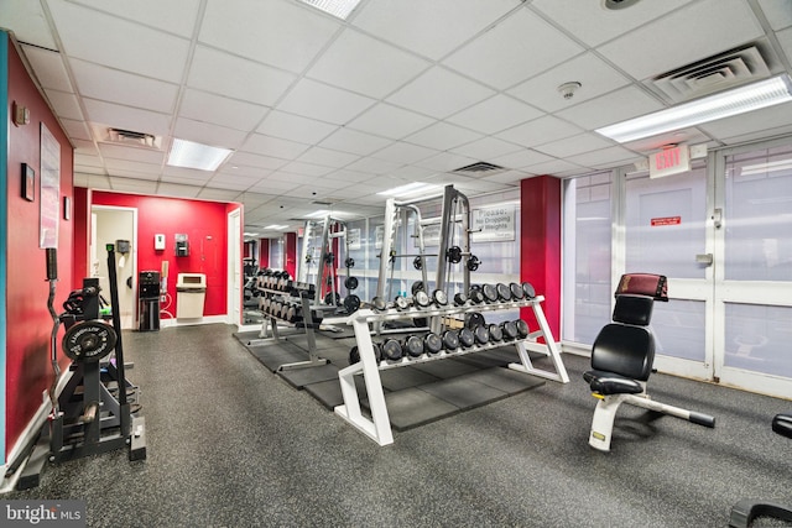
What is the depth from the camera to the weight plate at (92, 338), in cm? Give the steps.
Edge pixels: (62, 341), (116, 341)
True span parallel to the image plane ≈ 33.8 cm
Span in pixels = 116 - 62 = 54 px
Focal length ≈ 360 px
Depth = focal length × true span / span in pixels = 360 × 33.8 / 54 = 225.3 cm
